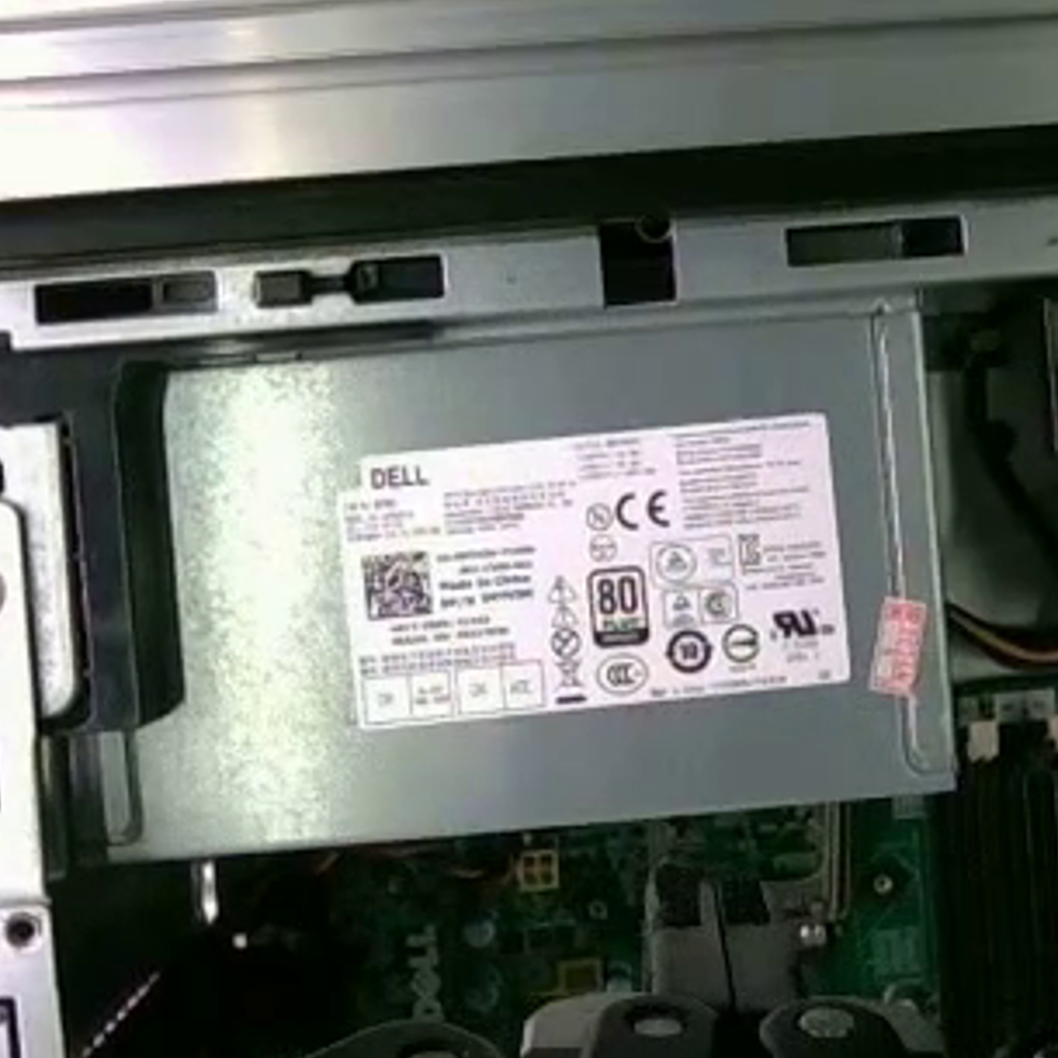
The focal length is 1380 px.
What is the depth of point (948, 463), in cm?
37.1
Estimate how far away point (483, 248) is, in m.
0.205
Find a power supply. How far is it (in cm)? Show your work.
Position in the image: (563, 574)
Opposite edges: (177, 611), (930, 546)
Size in the image = √((930 - 177)² + (611 - 546)²) = 756 px
True size ≈ 11.8 cm
Distance from the camera = focal length · true size / size in the image = 1380 · 11.8 / 756 = 21.5 cm
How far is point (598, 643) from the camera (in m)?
0.216
